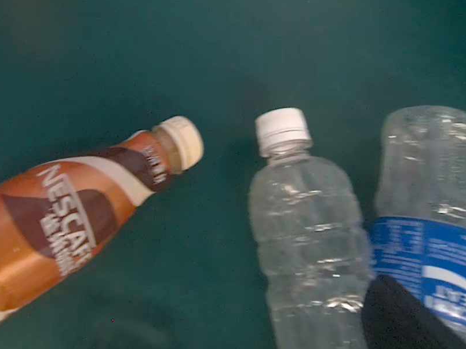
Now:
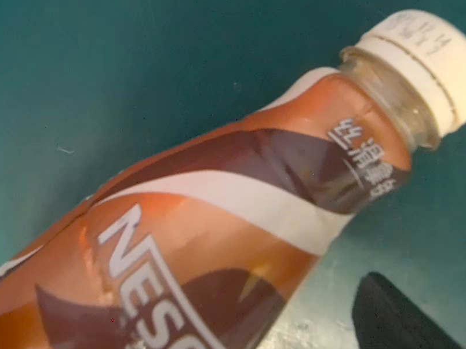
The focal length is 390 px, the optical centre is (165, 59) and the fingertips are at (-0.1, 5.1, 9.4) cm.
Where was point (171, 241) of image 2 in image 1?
[75, 176]
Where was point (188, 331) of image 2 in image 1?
[75, 211]
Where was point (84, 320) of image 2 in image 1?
[28, 202]
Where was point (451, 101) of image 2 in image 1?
[188, 153]
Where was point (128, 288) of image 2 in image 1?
[51, 190]
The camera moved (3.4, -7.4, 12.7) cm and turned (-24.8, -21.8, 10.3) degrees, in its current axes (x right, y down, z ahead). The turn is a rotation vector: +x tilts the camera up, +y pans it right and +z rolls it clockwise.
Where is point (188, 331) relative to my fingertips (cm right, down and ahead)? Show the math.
In image 1: (75, 211)
Lens distortion: small
With the camera's turn undone = (75, 211) rotated by (24.8, 21.8, -10.3) degrees = (240, 33)
Disparity in y = 33 − 331 = -298 px
Pixels from centre = 33 − 59 = -26 px
Depth = (focal length × move down − pixels from centre × move ahead) ÷ disparity = (390 × (-7.4) − (-26) × 12.7) ÷ (-298) = (-2886 − (-330.2)) ÷ (-298) = -2555.8 ÷ (-298) = 8.6 cm
Right of the camera ≈ 0.5 cm
Down from the camera ≈ 5.6 cm
From the fingertips = (right, down, depth) − fingertips = (0.5, 5.6, 8.6) − (-0.1, 5.1, 9.4) = (0.6, 0.5, -0.8) cm
Between the fingers? yes
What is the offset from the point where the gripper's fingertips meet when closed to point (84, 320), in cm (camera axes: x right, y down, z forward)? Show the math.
In image 1: (28, 202)
Lens distortion: small
With the camera's turn undone = (28, 202) rotated by (24.8, 21.8, -10.3) degrees = (197, 31)
Disparity in y = 31 − 320 = -289 px
Pixels from centre = 31 − 59 = -28 px
Depth = (focal length × move down − pixels from centre × move ahead) ÷ disparity = (390 × (-7.4) − (-28) × 12.7) ÷ (-289) = (-2886 − (-355.6)) ÷ (-289) = -2530.4 ÷ (-289) = 8.8 cm
Right of the camera ≈ -1.8 cm
Down from the camera ≈ 5.5 cm
From the fingertips = (right, down, depth) − fingertips = (-1.8, 5.5, 8.8) − (-0.1, 5.1, 9.4) = (-1.7, 0.4, -0.6) cm
Between the fingers? yes
